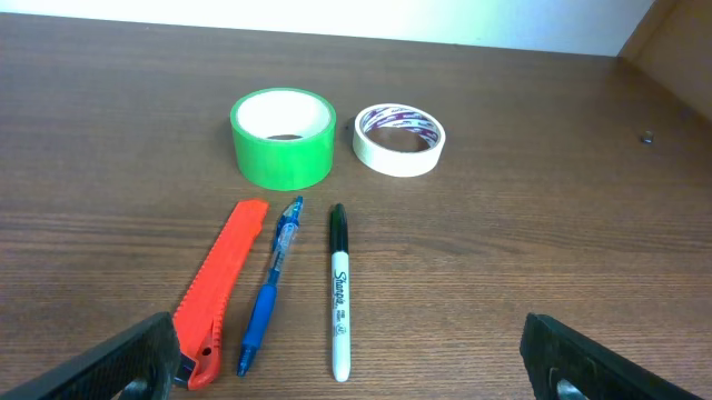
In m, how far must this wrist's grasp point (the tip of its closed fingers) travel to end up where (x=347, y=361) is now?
0.135

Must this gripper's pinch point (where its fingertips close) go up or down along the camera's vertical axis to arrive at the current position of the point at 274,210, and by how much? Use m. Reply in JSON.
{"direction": "up", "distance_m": 0.025}

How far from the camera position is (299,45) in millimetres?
531

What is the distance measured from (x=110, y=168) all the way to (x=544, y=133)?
1.505ft

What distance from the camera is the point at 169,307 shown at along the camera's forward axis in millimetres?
233

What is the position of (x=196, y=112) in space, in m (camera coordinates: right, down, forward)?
(-0.168, -0.093, 0.387)

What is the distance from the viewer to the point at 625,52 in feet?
2.053

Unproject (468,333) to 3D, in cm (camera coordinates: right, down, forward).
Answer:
(7.8, 9.1, 24.1)

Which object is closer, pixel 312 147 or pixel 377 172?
pixel 312 147

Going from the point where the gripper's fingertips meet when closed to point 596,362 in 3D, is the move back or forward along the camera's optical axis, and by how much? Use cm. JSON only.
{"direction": "back", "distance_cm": 2.7}

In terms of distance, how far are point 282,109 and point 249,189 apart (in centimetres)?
8.9

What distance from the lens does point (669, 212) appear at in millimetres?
351

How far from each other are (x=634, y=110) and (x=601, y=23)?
0.193m

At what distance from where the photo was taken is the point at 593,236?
31.7cm

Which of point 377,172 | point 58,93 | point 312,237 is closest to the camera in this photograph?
point 312,237

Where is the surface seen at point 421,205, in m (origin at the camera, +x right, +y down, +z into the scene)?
(0.061, 0.005, 0.323)

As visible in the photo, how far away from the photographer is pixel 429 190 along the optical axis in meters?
0.337

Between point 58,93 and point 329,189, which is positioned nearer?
point 329,189

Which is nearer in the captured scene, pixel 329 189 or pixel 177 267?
pixel 177 267

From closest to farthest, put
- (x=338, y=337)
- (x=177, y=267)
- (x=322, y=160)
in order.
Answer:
(x=338, y=337)
(x=177, y=267)
(x=322, y=160)

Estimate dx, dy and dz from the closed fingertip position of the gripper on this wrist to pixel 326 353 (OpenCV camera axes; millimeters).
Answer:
(-16, 61, 128)

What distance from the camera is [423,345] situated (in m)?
0.233

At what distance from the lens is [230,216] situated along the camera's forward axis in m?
0.278

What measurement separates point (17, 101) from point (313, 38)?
0.369m

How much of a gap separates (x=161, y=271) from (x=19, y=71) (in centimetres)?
35.3

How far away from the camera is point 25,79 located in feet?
1.307

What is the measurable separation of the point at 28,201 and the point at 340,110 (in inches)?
11.67
